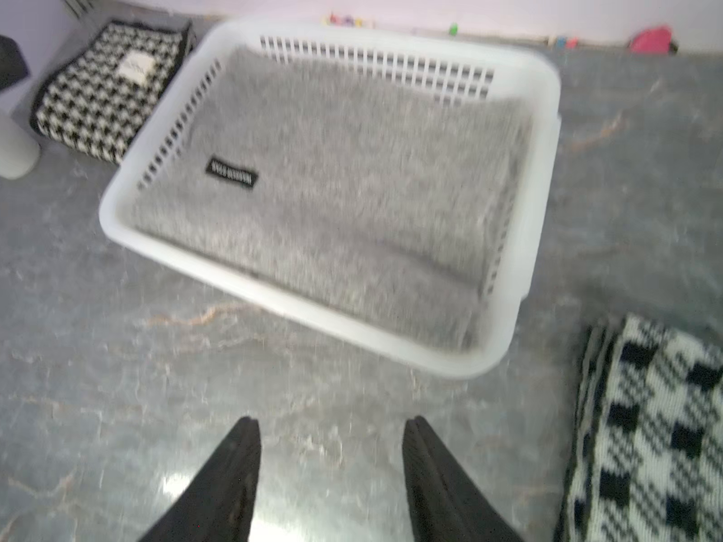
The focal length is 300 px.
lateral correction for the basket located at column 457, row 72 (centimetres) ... 11.5 to the right
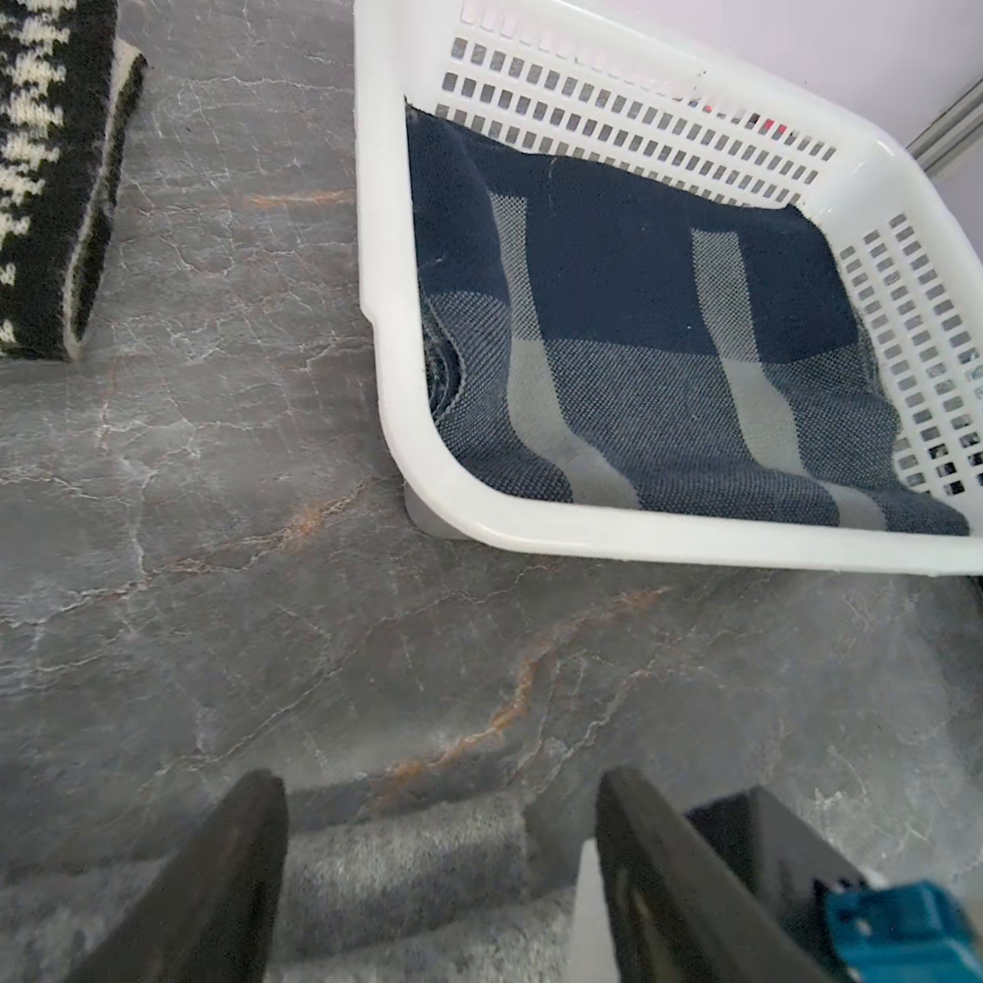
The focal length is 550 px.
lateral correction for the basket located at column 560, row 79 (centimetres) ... 6.9 to the right
